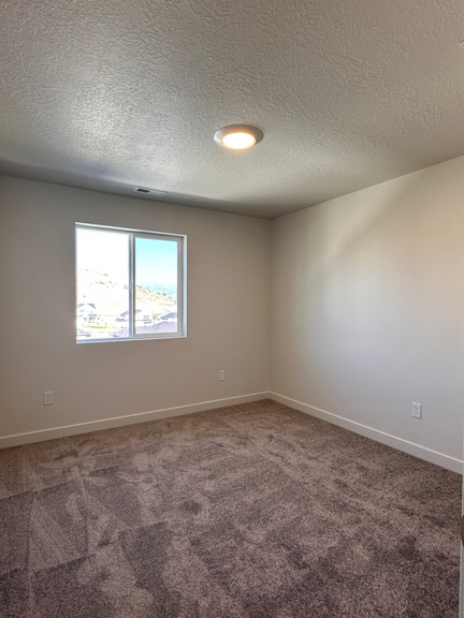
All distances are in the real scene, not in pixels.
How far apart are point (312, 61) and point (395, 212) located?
1.98m

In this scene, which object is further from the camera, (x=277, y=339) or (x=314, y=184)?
(x=277, y=339)

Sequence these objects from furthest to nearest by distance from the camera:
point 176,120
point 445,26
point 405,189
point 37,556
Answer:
point 405,189
point 176,120
point 37,556
point 445,26

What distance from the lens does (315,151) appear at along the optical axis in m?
2.61

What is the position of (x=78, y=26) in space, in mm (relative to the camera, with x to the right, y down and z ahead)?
(-631, -1161, 1388)

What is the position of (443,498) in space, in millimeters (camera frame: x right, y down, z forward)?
(1451, 1309, 2348)

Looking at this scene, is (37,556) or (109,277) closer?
(37,556)

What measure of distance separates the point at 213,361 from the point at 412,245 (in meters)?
2.51

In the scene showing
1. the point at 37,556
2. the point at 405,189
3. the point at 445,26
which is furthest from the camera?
the point at 405,189

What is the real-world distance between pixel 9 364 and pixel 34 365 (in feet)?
0.69

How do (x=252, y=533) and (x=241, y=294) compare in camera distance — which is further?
(x=241, y=294)

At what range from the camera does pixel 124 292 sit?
12.2 feet

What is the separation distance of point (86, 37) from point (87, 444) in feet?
9.96

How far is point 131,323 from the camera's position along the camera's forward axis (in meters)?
3.77

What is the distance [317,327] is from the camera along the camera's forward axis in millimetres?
4006

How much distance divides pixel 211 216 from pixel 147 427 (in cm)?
259

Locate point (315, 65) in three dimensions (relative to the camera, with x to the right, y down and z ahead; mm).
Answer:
(397, -1166, 1657)

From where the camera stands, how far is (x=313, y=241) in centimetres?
406

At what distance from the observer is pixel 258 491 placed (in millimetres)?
2374

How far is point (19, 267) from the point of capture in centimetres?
309

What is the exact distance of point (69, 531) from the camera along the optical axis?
75.8 inches

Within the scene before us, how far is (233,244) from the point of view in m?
4.38

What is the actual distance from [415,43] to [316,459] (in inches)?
110
